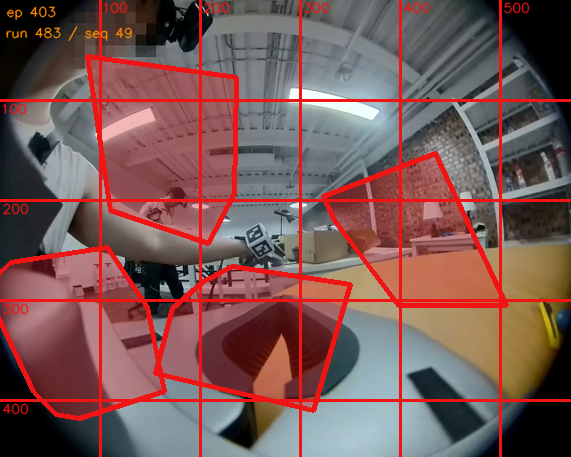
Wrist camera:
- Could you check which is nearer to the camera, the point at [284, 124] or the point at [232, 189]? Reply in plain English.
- In the comparison between the point at [284, 124] and the point at [232, 189], the closer to the camera is the point at [284, 124].
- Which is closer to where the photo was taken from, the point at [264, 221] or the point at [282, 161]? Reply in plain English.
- Measured from the camera, the closer of the point at [264, 221] and the point at [282, 161] is the point at [282, 161].
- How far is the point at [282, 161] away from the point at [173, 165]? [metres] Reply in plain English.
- The Euclidean distance from the point at [282, 161] to the point at [173, 165] measures 2.72 metres.
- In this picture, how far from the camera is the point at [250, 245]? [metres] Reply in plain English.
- The camera sees the point at [250, 245] at a depth of 0.39 metres.
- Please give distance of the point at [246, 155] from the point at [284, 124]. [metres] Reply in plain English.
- The point at [284, 124] lies at a distance from the point at [246, 155] of about 0.94 metres.
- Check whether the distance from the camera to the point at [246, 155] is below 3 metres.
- Yes.
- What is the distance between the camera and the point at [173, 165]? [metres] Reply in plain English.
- The estimated depth of the point at [173, 165] from the camera is 2.61 metres.
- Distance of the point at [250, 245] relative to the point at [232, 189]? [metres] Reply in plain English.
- The distance of the point at [232, 189] from the point at [250, 245] is about 4.46 metres.
